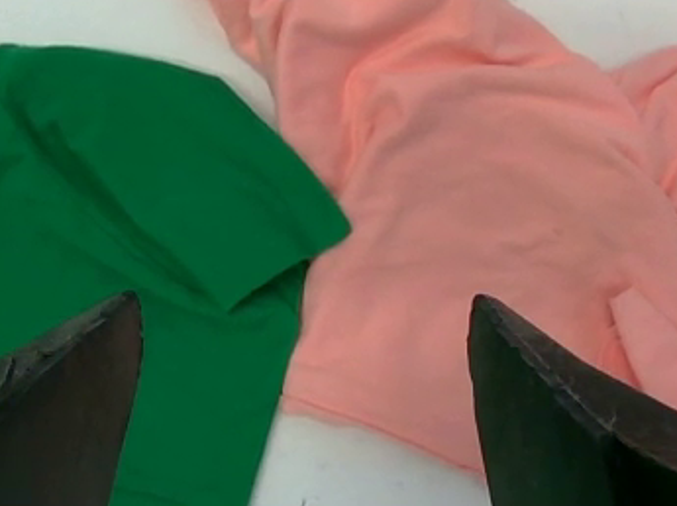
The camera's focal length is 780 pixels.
the pink cloth at (471, 144) offset left or right = 77 mm right
lateral gap to the green sleeve at (177, 183) = 69 mm left
